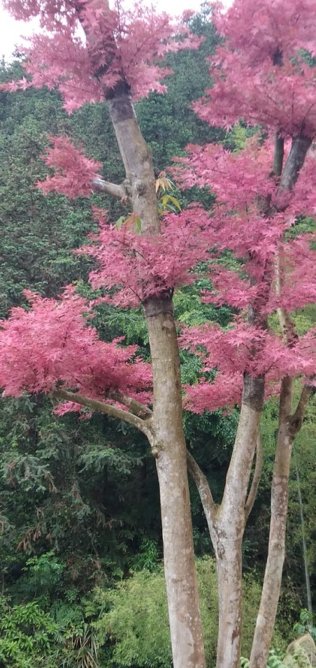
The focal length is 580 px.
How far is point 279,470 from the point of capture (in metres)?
2.53

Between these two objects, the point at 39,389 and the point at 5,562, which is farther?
the point at 5,562

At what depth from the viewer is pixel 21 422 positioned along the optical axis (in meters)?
7.08

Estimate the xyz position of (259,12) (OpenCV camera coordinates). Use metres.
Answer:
(0.40, -1.26, 2.31)

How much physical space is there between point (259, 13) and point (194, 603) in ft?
7.53

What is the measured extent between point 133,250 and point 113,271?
12cm

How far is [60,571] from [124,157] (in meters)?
5.59

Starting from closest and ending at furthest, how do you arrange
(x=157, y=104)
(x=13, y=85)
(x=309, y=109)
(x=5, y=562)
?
(x=309, y=109) → (x=13, y=85) → (x=5, y=562) → (x=157, y=104)

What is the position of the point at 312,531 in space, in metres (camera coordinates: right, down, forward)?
(2.19, 2.80, 8.07)

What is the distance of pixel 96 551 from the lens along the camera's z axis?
732cm

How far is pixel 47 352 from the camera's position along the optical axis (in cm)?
225

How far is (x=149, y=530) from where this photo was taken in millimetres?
7921

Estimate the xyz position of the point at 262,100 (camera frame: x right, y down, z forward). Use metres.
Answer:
(0.40, -0.89, 2.24)

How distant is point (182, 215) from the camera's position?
7.65 ft

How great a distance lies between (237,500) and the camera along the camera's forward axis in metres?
2.29

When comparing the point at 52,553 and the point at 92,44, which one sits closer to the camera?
the point at 92,44

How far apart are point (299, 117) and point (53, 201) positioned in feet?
25.7

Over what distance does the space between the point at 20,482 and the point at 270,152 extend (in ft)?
16.7

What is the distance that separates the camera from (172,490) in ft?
7.33

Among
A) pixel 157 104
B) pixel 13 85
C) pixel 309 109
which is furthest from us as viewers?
pixel 157 104

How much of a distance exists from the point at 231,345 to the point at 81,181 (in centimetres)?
102

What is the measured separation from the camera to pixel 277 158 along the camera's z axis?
2477 mm

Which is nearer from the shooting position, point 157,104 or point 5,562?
point 5,562
